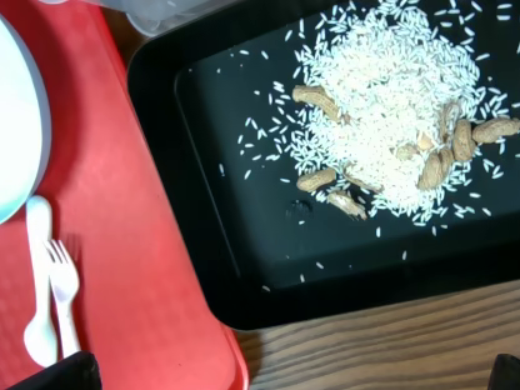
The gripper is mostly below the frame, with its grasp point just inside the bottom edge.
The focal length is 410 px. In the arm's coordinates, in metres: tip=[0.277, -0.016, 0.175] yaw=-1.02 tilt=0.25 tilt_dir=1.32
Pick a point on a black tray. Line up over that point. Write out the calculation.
Black tray: at (271, 250)
Where the gripper would land: (343, 211)
Error right in the image ≈ -0.049 m
Error up in the image ≈ -0.032 m
Image right, in the arm's axes = (cos(yaw), sin(yaw)) = (cos(-1.02), sin(-1.02)) = (0.523, -0.852)
Image up, in the arm's axes = (-sin(yaw), cos(yaw)) = (0.852, 0.523)
Move = error right × image right + error up × image up = -0.049 × (0.523, -0.852) + (-0.032) × (0.852, 0.523) = (-0.053, 0.025) m
Target = tip + move = (0.277, -0.016) + (-0.053, 0.025) = (0.224, 0.009) m
Length of the move = √((-0.053)² + 0.025²) = 0.059 m
Already lined up (within 0.02 m)? 0.059 ≥ 0.02, so no
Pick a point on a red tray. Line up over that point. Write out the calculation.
Red tray: at (148, 250)
Where the gripper would land: (343, 211)
Error right in the image ≈ -0.146 m
Error up in the image ≈ -0.038 m
Image right, in the arm's axes = (cos(yaw), sin(yaw)) = (cos(-1.02), sin(-1.02)) = (0.523, -0.852)
Image up, in the arm's axes = (-sin(yaw), cos(yaw)) = (0.852, 0.523)
Move = error right × image right + error up × image up = -0.146 × (0.523, -0.852) + (-0.038) × (0.852, 0.523) = (-0.109, 0.105) m
Target = tip + move = (0.277, -0.016) + (-0.109, 0.105) = (0.168, 0.089) m
Length of the move = √((-0.109)² + 0.105²) = 0.151 m
Already lined up (within 0.02 m)? 0.151 ≥ 0.02, so no
